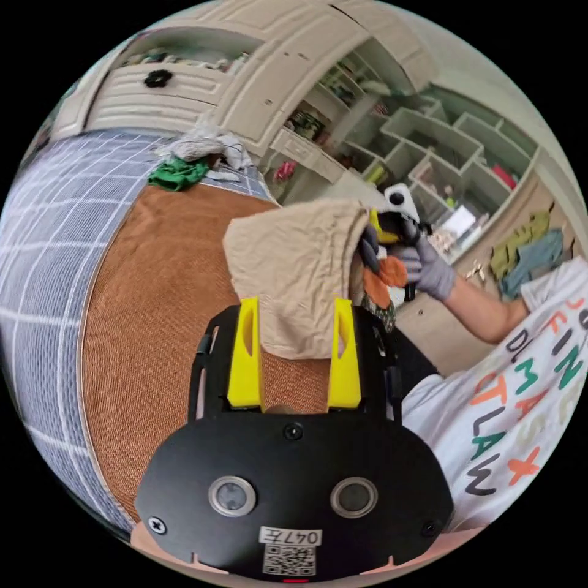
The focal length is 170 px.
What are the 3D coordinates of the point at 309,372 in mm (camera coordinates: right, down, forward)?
(36, 184, 407)

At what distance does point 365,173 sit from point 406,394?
95.44 inches

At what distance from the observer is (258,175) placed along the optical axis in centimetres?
126.6

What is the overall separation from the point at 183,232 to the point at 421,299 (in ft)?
6.92

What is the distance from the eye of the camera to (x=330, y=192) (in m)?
2.12

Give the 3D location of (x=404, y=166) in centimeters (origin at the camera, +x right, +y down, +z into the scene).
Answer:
(146.5, -176.6, 161.1)

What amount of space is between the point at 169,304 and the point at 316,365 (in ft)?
1.27

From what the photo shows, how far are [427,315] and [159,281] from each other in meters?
2.17

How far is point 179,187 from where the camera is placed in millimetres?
546

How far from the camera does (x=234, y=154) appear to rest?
40.35 inches

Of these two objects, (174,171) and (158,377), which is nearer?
(158,377)

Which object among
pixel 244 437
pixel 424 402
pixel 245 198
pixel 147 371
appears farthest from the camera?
pixel 245 198

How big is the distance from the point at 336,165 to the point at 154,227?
2267 mm

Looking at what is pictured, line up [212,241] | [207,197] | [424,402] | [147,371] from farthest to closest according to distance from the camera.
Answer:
[207,197] → [212,241] → [424,402] → [147,371]

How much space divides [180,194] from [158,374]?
715 millimetres

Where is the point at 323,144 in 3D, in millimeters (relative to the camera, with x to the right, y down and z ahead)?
(412, -2221, 1883)

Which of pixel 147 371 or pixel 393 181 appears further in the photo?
pixel 393 181

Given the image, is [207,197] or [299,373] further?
[207,197]

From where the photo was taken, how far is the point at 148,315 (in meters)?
0.28

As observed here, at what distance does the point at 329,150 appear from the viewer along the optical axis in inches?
78.12

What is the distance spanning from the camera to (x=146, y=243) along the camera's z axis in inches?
14.31

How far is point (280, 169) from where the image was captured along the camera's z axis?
1.50 metres

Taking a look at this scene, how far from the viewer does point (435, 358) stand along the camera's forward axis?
1466mm
